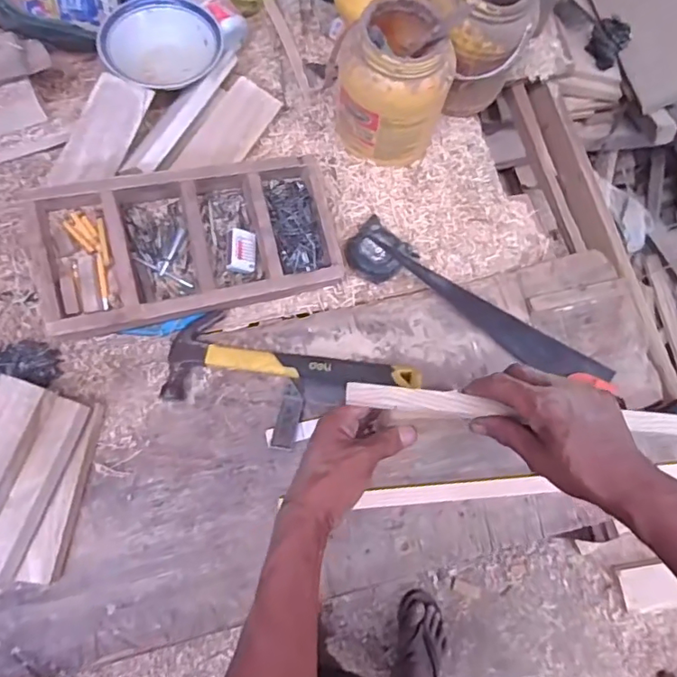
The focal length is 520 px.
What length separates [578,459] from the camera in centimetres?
41.5

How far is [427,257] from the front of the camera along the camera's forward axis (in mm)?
795

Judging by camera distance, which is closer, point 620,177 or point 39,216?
point 39,216

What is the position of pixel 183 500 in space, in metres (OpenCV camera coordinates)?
(-0.191, 0.199, 0.668)

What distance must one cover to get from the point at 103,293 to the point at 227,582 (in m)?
0.379

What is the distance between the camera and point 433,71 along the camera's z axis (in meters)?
0.654

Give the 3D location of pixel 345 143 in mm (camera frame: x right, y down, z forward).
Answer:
(11, -309, 811)

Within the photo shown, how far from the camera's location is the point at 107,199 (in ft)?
2.127

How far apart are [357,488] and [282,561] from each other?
94 millimetres

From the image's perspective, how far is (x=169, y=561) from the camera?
0.650 m

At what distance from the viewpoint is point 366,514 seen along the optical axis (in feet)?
2.213

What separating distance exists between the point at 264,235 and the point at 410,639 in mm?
1045

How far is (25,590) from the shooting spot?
2.039 feet

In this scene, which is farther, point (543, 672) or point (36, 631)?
point (543, 672)

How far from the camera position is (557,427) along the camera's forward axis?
0.424m

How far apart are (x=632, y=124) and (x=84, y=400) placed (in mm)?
1212

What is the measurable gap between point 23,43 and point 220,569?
2.502 ft

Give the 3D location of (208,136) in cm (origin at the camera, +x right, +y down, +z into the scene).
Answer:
(-19.1, -29.9, 76.1)

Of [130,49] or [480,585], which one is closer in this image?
[130,49]

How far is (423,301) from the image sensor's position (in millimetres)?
758

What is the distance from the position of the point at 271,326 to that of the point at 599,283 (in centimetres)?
48.5

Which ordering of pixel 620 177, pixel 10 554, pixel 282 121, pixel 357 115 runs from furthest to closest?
pixel 620 177 → pixel 282 121 → pixel 357 115 → pixel 10 554

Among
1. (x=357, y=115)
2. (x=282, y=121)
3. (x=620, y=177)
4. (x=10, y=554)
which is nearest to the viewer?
(x=10, y=554)
